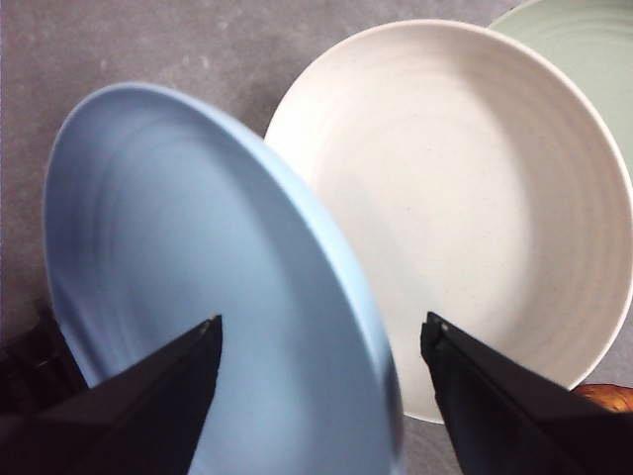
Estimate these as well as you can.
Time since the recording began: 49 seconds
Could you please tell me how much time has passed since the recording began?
49 seconds

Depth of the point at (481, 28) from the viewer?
I'd say 19.1 cm.

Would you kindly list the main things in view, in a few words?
Blue, cream and green dishes, black gripper fingers, a shiny orange-brown object, grey surface

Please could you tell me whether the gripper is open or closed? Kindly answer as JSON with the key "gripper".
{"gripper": "open"}

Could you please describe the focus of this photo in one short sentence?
The photo is slightly soft, with the closest objects looking a little blurry.

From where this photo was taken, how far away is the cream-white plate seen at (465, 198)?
22.7 cm.

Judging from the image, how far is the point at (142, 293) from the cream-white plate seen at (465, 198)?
Straight line: 16.5 cm.

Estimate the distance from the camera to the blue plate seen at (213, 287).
It's 18.6 cm away.

